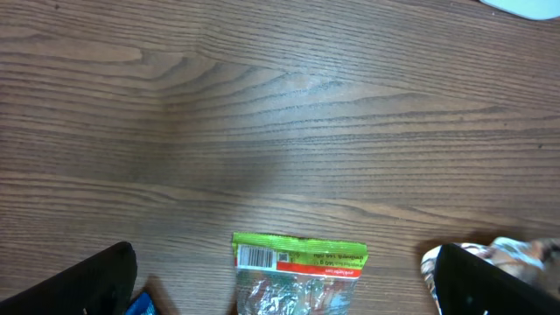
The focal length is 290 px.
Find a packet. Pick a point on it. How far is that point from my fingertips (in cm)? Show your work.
Where the fingertips would meet: at (278, 259), depth: about 9.5 cm
Packet: at (298, 272), depth: about 27.3 cm
Ahead = object depth - fingertip depth = 27.3 - 9.5 = 17.8 cm
Right of the fingertips: about 1.8 cm
Down from the fingertips: about 7.6 cm
Straight-line distance = sqrt(ahead^2 + right^2 + down^2) = sqrt(17.8^2 + 1.8^2 + 7.6^2) = 19.4 cm
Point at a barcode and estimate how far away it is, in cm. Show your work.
Pixel: (255, 257)
Edges: (238, 256), (275, 256)
Apparent size = 275 - 238 = 37 px
True size: about 3.6 cm
Distance from the camera = focal length * true size / apparent size = 290 * 3.6 / 37 = 28.2 cm
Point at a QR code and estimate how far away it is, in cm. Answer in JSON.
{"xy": [283, 255], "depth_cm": 28.1}
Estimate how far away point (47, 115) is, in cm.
25.0
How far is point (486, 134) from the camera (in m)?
0.306
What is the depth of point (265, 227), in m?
0.292
